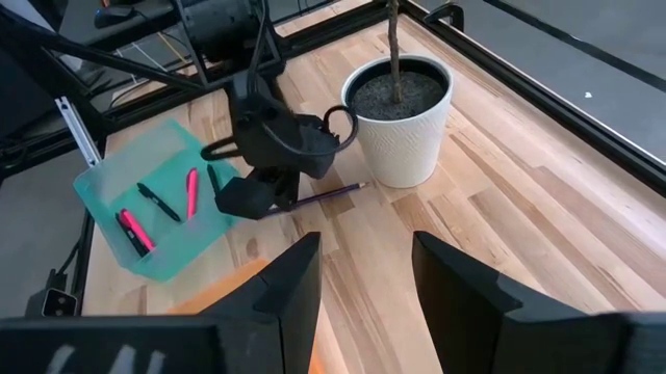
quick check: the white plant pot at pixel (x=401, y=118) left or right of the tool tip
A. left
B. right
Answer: B
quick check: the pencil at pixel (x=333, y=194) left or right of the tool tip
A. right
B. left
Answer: B
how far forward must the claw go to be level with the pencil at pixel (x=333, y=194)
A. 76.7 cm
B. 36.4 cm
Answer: B
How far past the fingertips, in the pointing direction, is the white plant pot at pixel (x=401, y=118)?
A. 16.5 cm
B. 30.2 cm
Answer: B
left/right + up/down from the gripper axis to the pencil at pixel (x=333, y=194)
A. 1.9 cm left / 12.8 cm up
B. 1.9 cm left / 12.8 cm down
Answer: B
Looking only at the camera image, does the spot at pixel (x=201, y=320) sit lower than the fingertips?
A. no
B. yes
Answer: B
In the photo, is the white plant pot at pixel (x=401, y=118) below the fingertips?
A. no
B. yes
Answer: A
